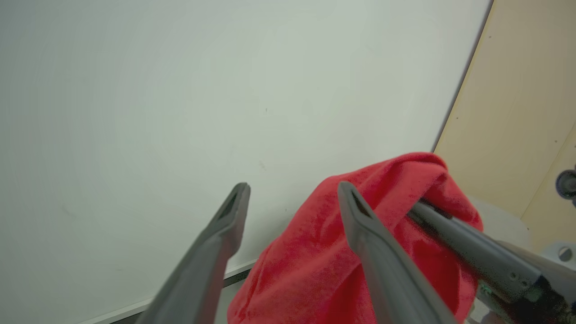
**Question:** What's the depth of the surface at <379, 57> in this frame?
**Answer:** Depth: 77.8 cm.

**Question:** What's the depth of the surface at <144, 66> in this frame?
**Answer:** Depth: 38.9 cm.

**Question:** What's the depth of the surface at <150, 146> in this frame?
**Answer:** Depth: 44.2 cm.

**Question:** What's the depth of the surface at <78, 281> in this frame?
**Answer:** Depth: 44.1 cm.

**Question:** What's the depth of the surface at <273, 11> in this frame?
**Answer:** Depth: 49.5 cm.

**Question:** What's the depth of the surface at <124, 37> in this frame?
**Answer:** Depth: 35.5 cm.

